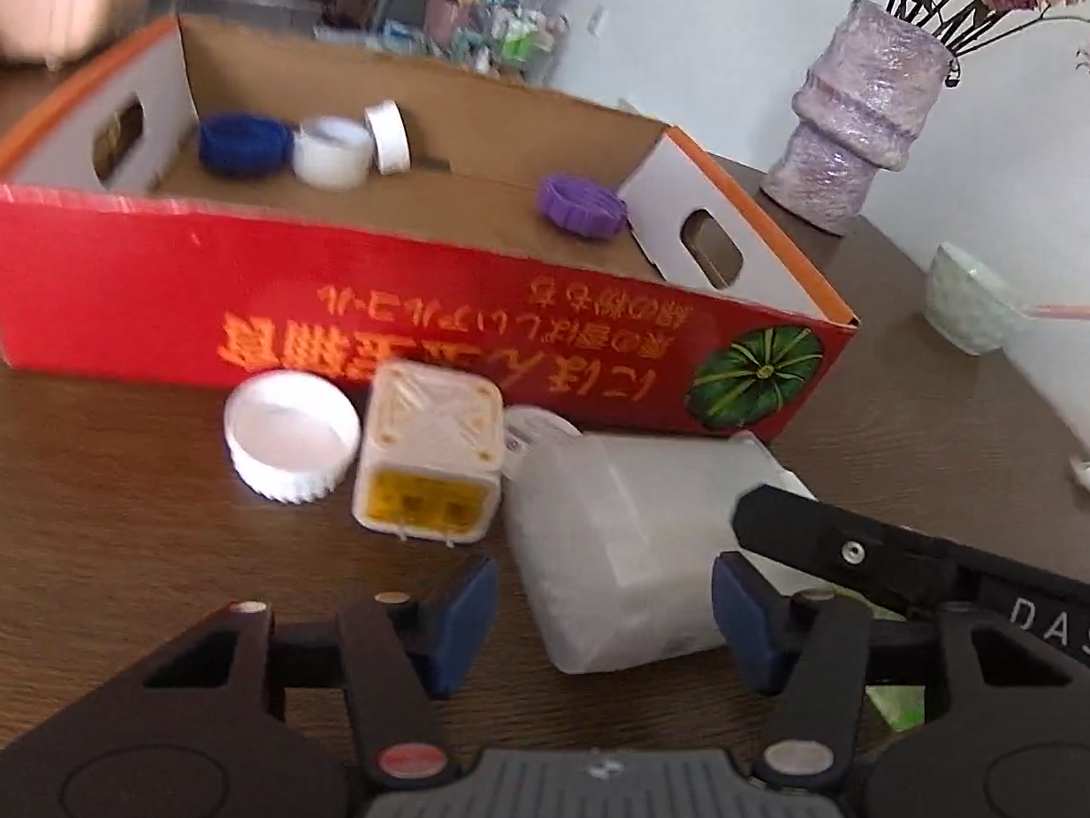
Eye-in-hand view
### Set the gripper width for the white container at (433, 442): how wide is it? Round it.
Just about 0.04m.

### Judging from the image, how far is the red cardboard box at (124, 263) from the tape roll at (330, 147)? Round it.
0.18m

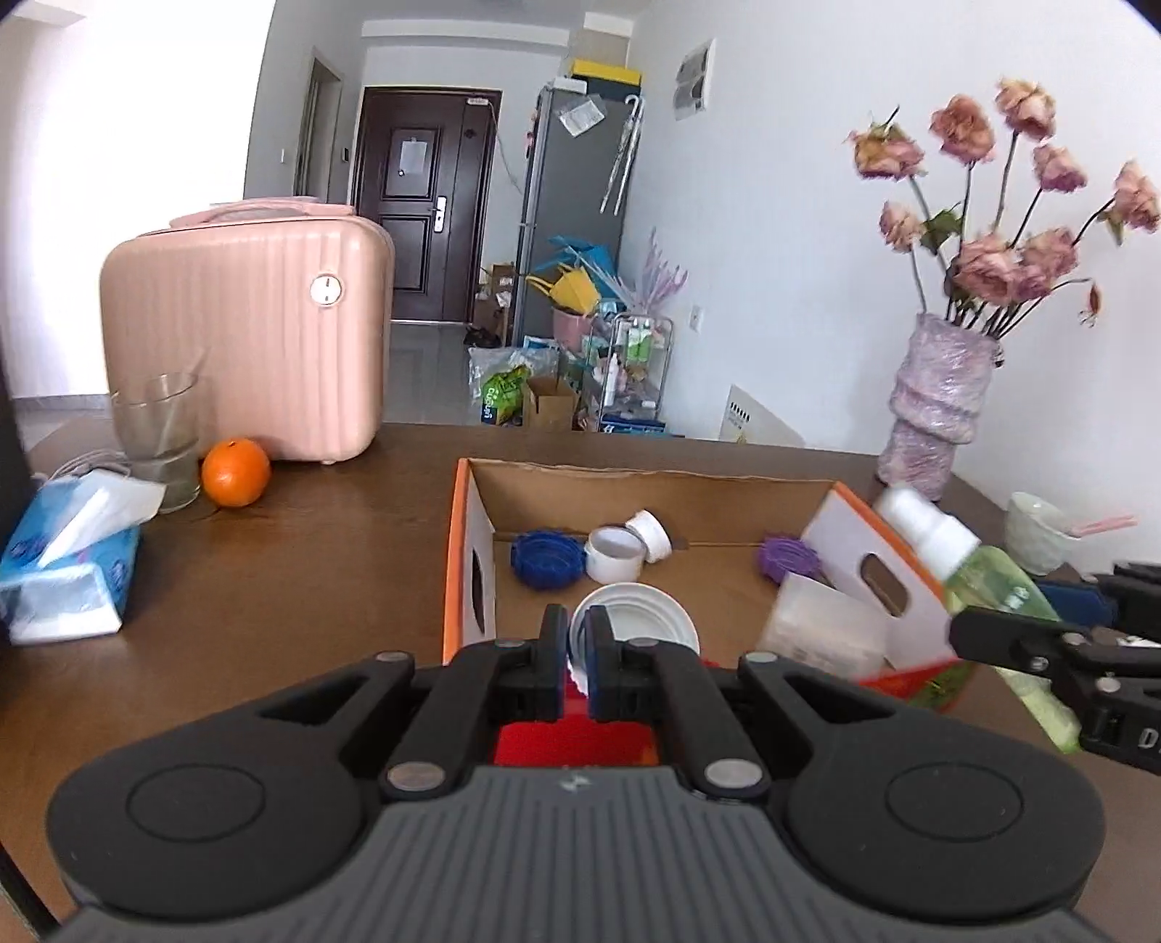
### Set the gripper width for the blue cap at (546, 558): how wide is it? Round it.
Just about 0.05m.

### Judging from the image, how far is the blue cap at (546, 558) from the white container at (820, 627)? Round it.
0.19m

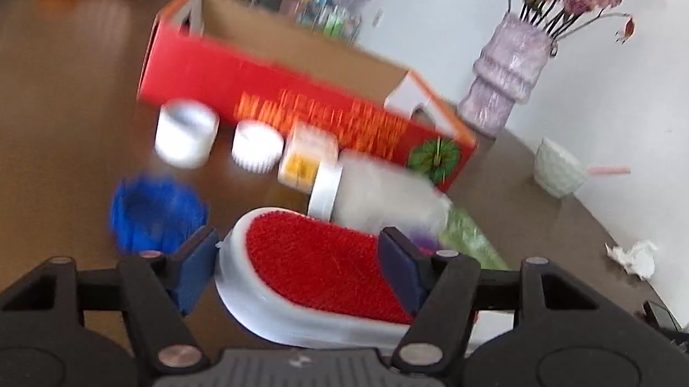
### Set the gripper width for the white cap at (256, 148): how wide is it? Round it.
Just about 0.04m.

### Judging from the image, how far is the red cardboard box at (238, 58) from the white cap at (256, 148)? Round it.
0.07m

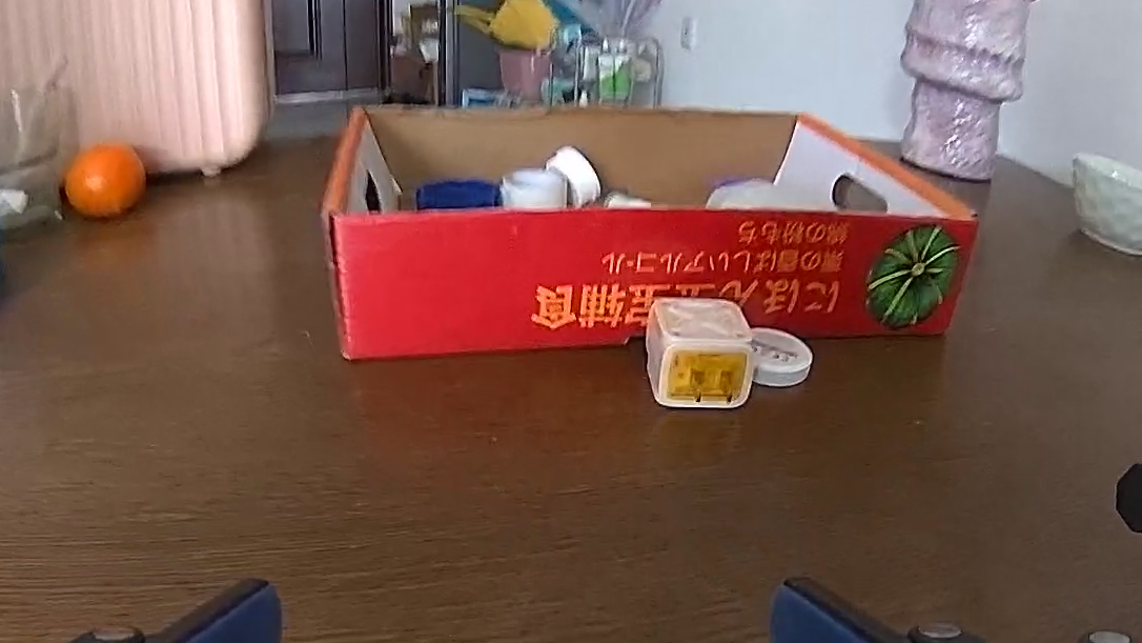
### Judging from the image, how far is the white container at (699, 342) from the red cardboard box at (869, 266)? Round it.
0.12m

